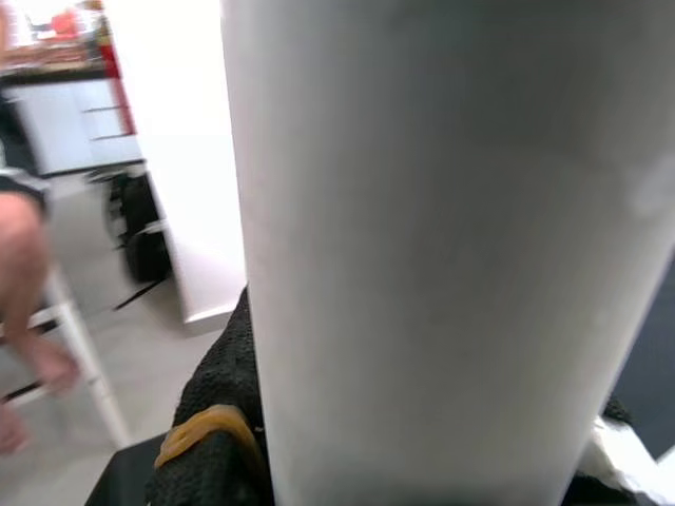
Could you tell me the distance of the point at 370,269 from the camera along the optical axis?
0.05 metres

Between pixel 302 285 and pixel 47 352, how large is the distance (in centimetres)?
112.0

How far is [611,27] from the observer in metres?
0.04

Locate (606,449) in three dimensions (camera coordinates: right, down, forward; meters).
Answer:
(0.042, 0.032, 0.067)

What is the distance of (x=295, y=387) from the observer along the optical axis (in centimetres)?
6.2

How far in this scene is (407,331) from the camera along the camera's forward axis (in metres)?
0.05

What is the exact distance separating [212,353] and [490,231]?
0.05 m

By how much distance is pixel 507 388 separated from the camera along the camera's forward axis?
0.06 meters

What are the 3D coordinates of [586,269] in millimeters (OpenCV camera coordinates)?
(29, 2, 49)

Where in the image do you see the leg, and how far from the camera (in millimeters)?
(443, 253), 48 millimeters

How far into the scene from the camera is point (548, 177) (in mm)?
44

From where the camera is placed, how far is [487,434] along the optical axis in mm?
59

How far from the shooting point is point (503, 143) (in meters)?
0.04

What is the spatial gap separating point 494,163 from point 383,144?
0.01m

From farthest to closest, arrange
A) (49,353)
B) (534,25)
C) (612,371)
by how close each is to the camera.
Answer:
(49,353) > (612,371) > (534,25)

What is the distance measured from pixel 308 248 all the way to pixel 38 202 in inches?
38.02

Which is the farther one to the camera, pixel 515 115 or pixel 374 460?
pixel 374 460

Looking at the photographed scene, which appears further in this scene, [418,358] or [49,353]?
[49,353]
